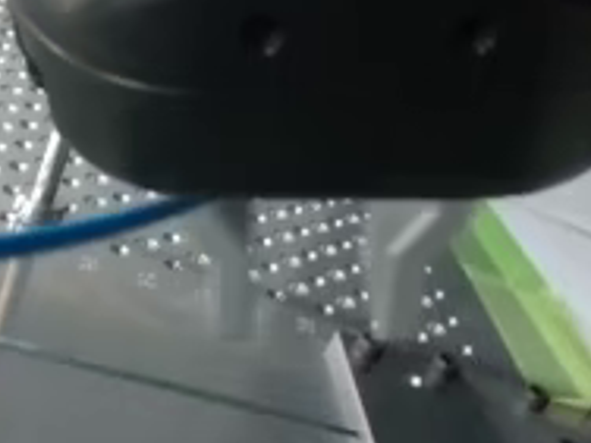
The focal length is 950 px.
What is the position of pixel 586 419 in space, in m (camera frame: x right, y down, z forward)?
(0.109, 0.075, 0.364)

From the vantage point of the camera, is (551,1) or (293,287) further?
(293,287)

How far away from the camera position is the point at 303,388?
0.302 meters

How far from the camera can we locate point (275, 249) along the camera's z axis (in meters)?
0.380

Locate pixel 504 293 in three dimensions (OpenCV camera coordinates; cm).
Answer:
(9.5, 3.3, 43.8)

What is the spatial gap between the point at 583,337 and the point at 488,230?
0.289ft

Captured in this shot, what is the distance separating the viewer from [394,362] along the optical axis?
330mm

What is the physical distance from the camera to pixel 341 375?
316mm

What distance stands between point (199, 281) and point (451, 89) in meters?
0.253

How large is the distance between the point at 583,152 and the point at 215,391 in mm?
201

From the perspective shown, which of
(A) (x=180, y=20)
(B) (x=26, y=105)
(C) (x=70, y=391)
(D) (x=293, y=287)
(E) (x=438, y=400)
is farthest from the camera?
(B) (x=26, y=105)

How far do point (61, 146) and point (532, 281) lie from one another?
0.247 metres

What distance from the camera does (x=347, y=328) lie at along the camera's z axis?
349 mm

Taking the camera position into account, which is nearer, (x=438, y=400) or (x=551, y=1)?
(x=551, y=1)

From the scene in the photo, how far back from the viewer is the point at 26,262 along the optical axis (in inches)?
11.75

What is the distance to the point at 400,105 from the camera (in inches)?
3.45

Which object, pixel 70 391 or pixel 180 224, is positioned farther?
pixel 180 224

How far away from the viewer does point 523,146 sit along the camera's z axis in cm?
9.2

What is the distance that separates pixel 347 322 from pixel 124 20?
27.9 centimetres

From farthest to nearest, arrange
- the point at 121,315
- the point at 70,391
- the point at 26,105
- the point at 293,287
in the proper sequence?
the point at 26,105 > the point at 293,287 > the point at 121,315 > the point at 70,391

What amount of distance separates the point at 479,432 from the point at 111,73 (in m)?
0.258

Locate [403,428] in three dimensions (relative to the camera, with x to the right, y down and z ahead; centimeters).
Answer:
(3.4, 6.5, 29.6)

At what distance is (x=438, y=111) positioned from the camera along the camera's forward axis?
0.289 ft
